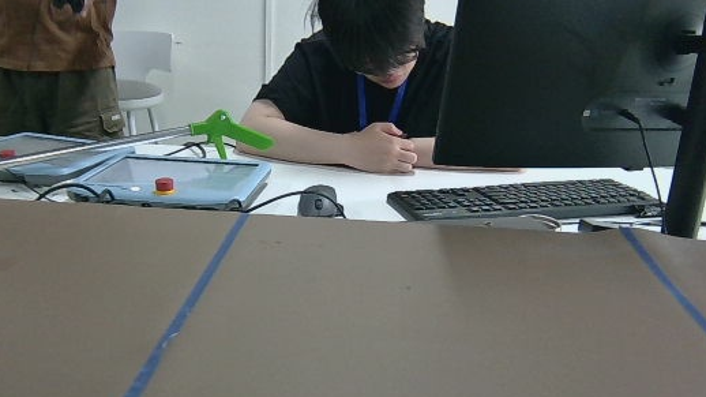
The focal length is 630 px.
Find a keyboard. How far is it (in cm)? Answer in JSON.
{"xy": [577, 198], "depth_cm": 104.5}
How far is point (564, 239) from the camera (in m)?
0.648
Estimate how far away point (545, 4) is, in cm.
69.5
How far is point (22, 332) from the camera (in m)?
0.451
